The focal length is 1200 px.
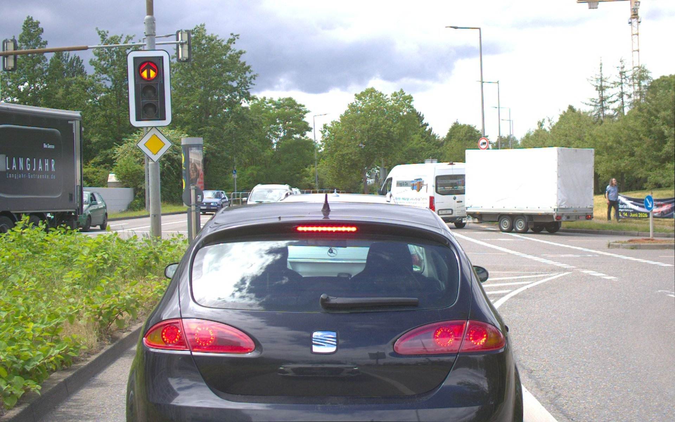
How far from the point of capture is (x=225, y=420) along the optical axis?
474 centimetres

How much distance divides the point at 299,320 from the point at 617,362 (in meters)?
6.54

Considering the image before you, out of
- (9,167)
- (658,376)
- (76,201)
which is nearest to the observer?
(658,376)

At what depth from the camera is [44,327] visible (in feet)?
32.3

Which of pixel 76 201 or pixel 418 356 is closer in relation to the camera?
pixel 418 356

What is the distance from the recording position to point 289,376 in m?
4.79

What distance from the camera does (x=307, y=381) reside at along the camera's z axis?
15.6 feet

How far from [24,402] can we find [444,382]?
2.90m

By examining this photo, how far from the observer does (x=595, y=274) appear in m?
21.8

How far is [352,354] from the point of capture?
15.6ft

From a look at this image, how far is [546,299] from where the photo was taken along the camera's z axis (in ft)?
56.0

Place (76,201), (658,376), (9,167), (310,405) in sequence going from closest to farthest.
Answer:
1. (310,405)
2. (658,376)
3. (9,167)
4. (76,201)

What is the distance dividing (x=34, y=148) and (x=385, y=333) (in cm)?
2348

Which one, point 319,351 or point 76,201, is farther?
point 76,201

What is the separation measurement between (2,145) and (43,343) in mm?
18356

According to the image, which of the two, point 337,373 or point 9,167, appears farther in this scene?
point 9,167

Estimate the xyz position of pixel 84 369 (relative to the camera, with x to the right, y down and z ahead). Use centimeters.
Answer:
(-192, 124, 924)

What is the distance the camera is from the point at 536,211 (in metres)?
42.5

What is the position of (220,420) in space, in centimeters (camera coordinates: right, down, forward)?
(-46, 86, 486)

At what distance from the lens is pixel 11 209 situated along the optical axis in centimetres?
2650

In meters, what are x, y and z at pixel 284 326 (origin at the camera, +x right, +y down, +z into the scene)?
(-0.21, 0.49, 4.92)

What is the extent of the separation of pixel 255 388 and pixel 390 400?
1.78 feet

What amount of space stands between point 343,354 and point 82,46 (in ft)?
108
